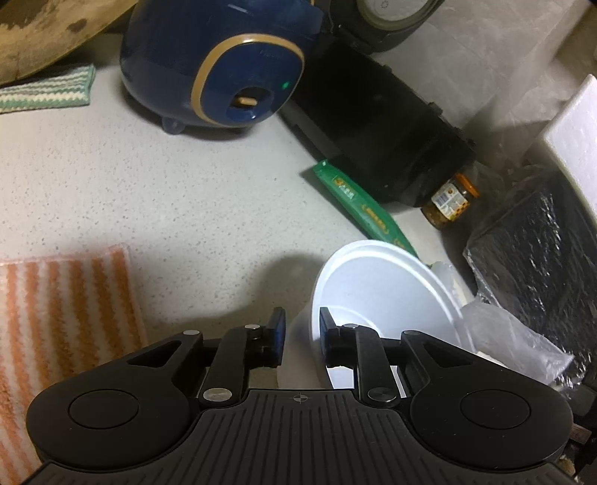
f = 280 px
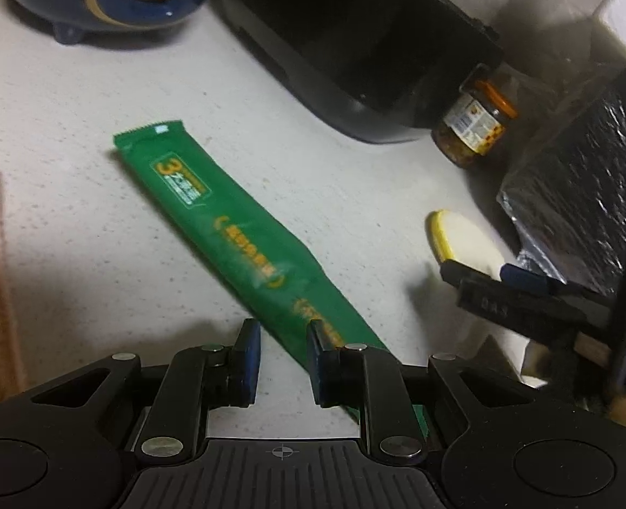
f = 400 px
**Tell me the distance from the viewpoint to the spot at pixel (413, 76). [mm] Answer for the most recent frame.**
337 millimetres

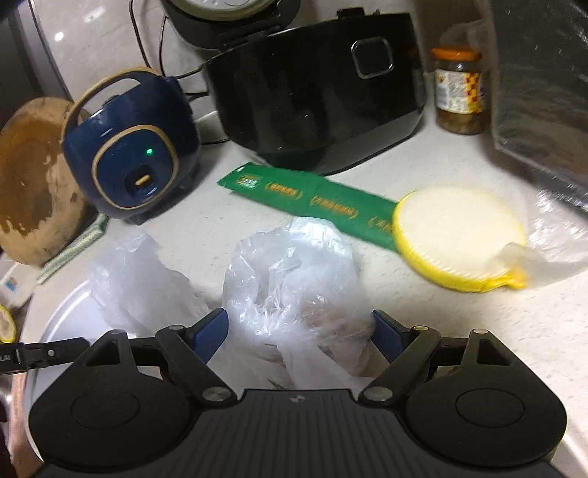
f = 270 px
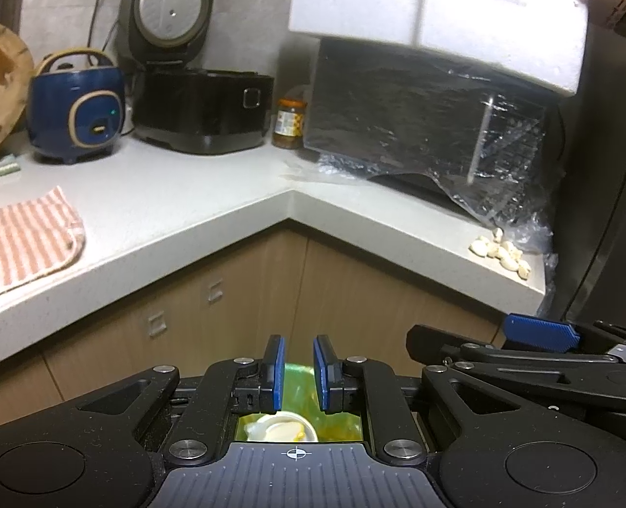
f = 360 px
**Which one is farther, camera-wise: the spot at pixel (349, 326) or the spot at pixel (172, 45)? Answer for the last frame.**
The spot at pixel (172, 45)

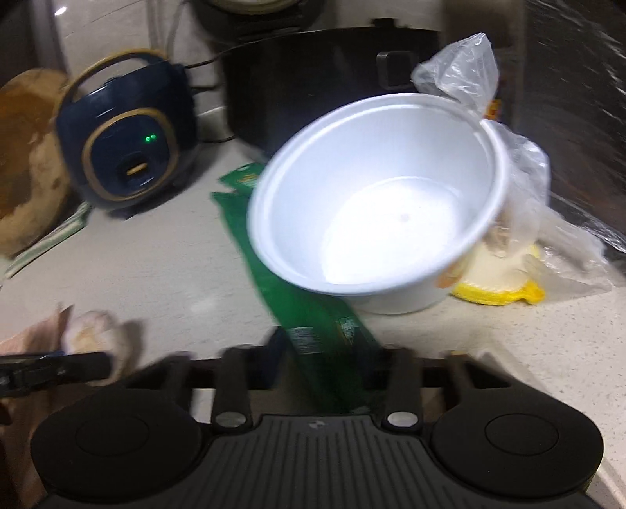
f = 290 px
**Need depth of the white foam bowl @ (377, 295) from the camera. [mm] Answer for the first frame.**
202 millimetres

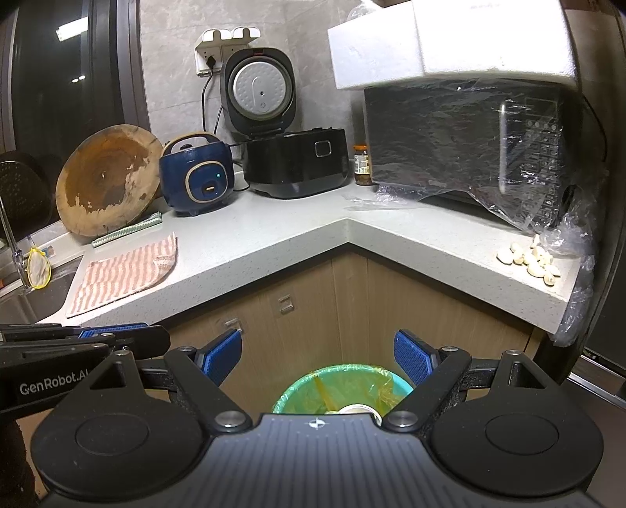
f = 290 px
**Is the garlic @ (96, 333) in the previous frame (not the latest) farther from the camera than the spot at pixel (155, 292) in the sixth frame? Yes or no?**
No

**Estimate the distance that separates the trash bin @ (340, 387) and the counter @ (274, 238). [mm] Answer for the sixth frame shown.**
411 millimetres

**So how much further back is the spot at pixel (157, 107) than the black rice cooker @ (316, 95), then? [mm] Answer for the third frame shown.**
59 millimetres

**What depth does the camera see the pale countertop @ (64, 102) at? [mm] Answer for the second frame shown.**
221 millimetres

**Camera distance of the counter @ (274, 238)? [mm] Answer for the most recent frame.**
524 millimetres

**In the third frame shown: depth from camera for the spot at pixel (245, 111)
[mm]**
279 millimetres

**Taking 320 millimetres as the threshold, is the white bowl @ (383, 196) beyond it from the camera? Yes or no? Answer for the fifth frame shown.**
No

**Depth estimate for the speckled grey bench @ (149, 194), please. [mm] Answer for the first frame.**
205 millimetres

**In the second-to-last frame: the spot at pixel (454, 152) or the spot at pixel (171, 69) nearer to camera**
The spot at pixel (454, 152)

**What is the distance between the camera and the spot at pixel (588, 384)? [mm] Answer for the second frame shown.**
178 millimetres

